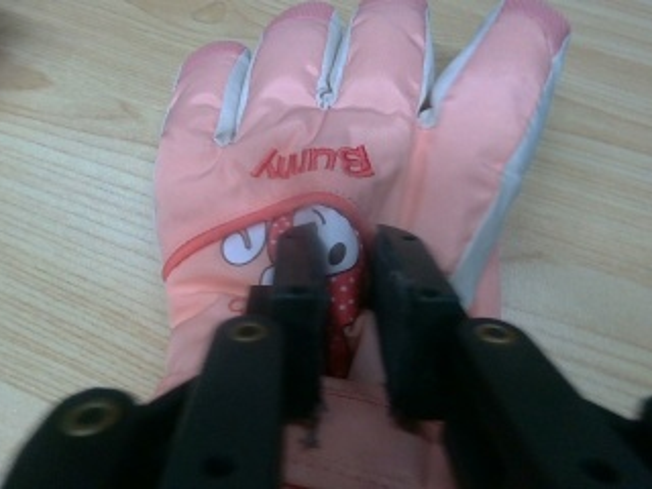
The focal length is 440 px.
With point column 247, row 208 as zero, what's the depth of point column 106, row 278? Answer: 1.2 in
From this vantage point, how far off is point column 31, row 225? Answer: 5.2 in
Distance from the pink glove at column 349, row 153 to point column 622, row 27? Answer: 6.7 in
Give me the direct distance from point column 457, row 245 to point column 432, row 406. Answer: 1.7 in
Depth estimate for the pink glove at column 349, row 153, please. Answer: 4.0 in
Point column 457, row 245: more than 2 in from the lens or not? Answer: yes
Identify whichever of point column 432, row 406 and point column 622, row 27 lies farther from the camera. Answer: point column 622, row 27
How far does the camera sit from point column 435, row 188? Answer: 4.4 in
